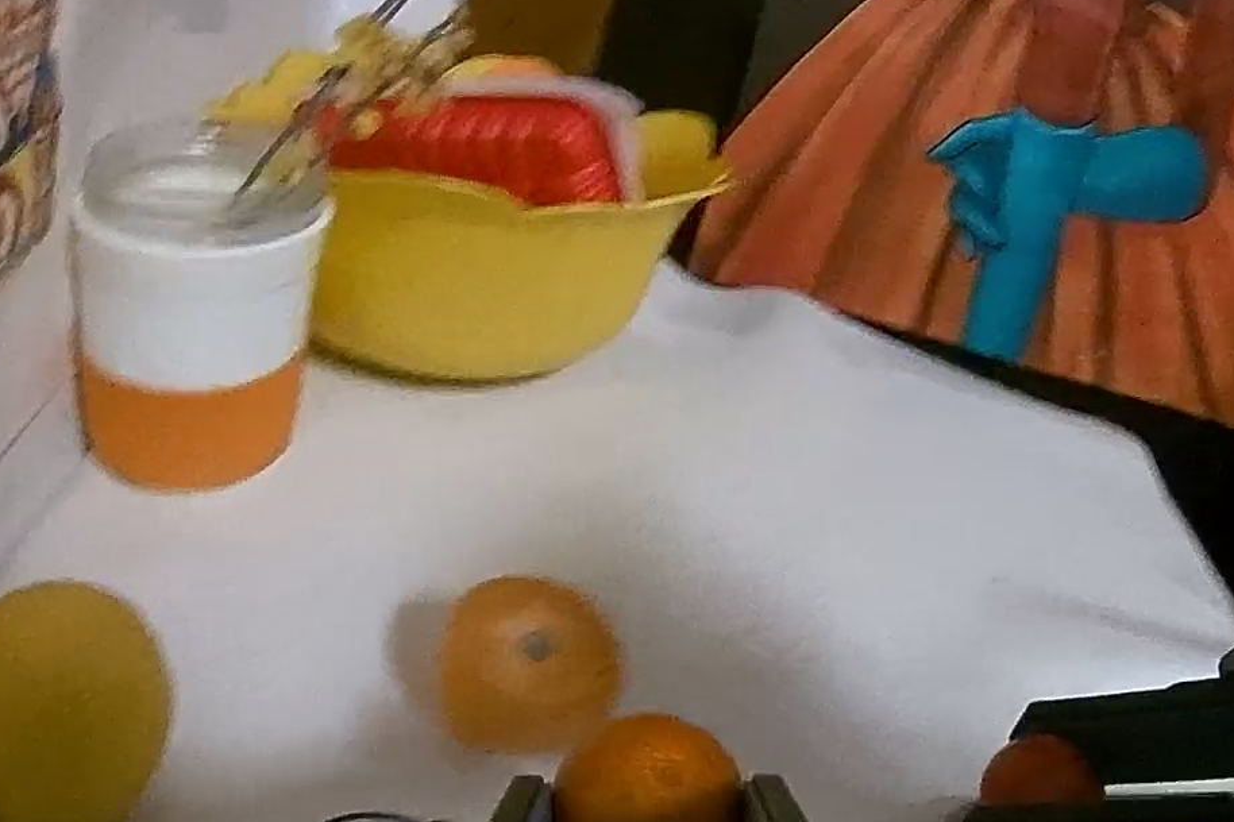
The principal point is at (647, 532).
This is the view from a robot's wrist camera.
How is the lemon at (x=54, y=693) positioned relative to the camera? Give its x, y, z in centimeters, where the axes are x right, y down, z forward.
(-12.3, 2.8, 18.2)
